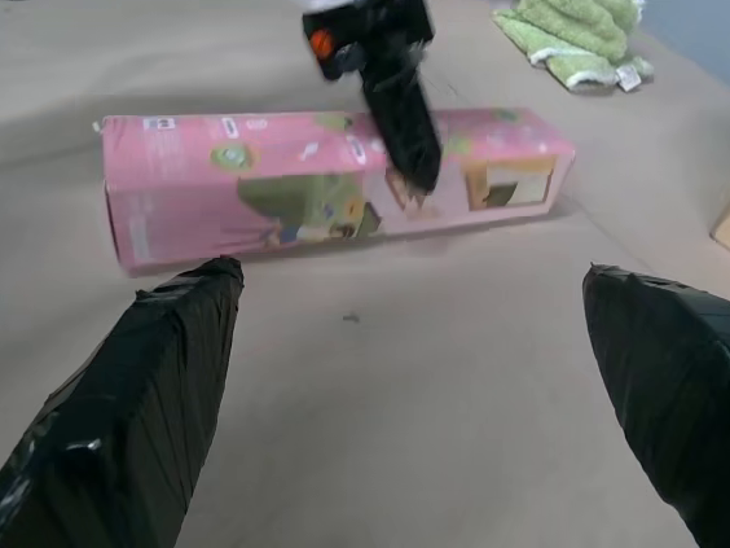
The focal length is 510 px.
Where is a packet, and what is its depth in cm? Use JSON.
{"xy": [211, 185], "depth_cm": 22.7}
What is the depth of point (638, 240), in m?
0.339
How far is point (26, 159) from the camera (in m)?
0.274
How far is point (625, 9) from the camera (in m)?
0.515
